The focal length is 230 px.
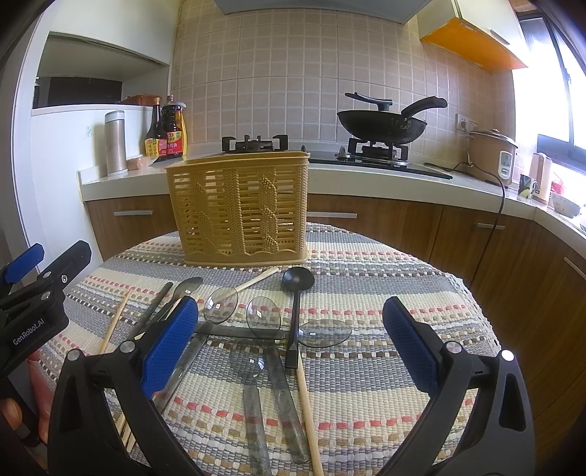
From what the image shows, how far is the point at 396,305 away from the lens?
0.093 meters

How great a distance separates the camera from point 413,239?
0.495 metres

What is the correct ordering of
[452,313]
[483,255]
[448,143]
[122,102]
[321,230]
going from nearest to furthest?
[452,313] → [321,230] → [483,255] → [122,102] → [448,143]

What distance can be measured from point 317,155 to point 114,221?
24.36 inches

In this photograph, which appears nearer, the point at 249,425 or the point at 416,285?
the point at 249,425

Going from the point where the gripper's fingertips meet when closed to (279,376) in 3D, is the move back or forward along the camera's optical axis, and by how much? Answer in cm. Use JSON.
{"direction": "forward", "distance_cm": 3.4}

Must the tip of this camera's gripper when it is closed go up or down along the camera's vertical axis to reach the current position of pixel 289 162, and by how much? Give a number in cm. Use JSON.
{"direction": "up", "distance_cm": 12.4}

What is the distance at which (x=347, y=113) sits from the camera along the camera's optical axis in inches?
23.78

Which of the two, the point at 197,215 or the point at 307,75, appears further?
the point at 307,75

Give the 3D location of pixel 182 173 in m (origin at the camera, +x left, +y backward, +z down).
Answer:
(0.136, -0.248, -0.081)

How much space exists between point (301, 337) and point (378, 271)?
152mm

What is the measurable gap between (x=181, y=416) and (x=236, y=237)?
0.222 m

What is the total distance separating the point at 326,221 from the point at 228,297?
0.284m

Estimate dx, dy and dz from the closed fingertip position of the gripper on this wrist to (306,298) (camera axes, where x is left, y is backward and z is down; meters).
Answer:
(-0.016, -0.125, 0.033)

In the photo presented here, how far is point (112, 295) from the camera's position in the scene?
0.778ft

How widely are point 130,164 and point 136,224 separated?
0.767ft

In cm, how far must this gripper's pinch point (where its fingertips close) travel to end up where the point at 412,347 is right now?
7.4

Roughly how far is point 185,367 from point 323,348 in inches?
5.12

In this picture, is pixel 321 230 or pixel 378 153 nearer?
pixel 321 230

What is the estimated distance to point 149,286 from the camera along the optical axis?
26.2 centimetres

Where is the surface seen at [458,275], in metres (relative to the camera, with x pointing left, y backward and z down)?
(-0.498, -0.532, 0.110)

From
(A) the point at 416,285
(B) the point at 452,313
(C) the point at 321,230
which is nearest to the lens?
(B) the point at 452,313

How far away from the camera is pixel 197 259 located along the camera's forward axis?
0.308 m

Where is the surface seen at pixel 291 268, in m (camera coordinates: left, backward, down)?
(0.000, -0.281, 0.038)

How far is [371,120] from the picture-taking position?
0.566 m

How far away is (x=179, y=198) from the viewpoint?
0.266 metres

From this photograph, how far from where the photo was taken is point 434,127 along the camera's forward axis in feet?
2.819
